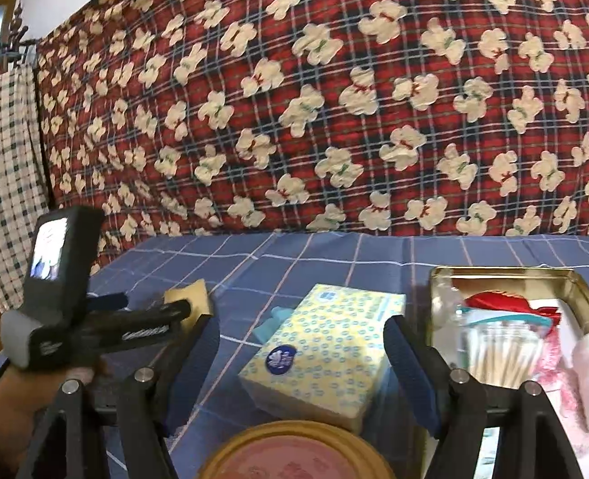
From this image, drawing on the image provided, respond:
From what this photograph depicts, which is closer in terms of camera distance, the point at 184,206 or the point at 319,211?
the point at 319,211

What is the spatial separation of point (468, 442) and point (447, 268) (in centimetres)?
24.7

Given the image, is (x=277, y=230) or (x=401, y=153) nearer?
(x=401, y=153)

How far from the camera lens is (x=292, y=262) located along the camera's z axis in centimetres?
42.9

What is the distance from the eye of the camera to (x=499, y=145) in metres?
0.34

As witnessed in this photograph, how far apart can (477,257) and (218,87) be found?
511mm

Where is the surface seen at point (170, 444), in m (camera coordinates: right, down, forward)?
(-0.105, 0.169, 0.167)

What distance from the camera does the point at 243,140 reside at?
456mm

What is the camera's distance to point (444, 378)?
0.07m

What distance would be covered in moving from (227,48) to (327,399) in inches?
19.82

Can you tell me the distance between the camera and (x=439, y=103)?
34.3 centimetres

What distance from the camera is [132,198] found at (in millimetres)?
649

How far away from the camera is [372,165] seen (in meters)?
0.42

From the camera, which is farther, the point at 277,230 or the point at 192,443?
the point at 277,230

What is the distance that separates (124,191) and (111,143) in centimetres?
14.9

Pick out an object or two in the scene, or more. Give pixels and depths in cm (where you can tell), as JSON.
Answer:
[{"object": "gold tin tray", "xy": [586, 293]}, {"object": "red pouch", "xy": [505, 303], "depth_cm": 17.7}]

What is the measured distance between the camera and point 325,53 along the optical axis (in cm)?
35.0

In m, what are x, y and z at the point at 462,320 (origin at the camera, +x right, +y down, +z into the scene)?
(0.101, 0.049, 0.140)
